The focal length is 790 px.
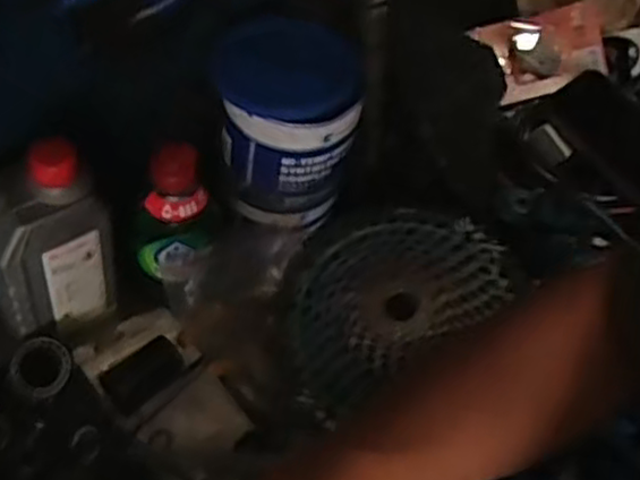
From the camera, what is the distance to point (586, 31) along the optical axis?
74.3 cm

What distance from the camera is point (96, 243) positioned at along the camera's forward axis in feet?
1.77

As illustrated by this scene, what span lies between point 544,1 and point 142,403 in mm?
512

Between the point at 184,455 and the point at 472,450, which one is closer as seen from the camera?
the point at 472,450

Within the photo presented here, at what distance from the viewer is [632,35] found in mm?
746

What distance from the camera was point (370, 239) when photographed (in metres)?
0.63

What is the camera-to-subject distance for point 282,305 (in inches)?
24.31

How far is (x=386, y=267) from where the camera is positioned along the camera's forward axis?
0.61m

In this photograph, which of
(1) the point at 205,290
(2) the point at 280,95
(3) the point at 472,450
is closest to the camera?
(3) the point at 472,450

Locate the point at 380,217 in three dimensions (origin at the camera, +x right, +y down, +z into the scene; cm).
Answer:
(4.8, -1.8, 64.5)

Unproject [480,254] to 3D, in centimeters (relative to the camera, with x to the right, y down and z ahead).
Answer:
(12.4, 1.1, 61.8)

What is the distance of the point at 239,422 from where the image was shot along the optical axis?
59.0 cm

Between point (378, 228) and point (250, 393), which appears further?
point (378, 228)

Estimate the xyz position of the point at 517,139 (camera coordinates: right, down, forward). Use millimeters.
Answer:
(173, -88, 706)

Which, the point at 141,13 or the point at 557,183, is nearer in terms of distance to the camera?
the point at 141,13

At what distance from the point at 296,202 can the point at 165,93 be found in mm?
129

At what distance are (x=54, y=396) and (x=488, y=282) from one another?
330 millimetres

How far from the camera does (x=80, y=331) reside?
61.2cm

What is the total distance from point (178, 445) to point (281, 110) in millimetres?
253

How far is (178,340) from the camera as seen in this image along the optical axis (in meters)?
0.61

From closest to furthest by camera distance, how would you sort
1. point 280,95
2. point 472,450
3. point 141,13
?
point 472,450, point 141,13, point 280,95

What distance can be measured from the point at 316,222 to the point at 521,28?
0.27 m

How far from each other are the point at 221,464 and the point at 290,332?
11.2cm
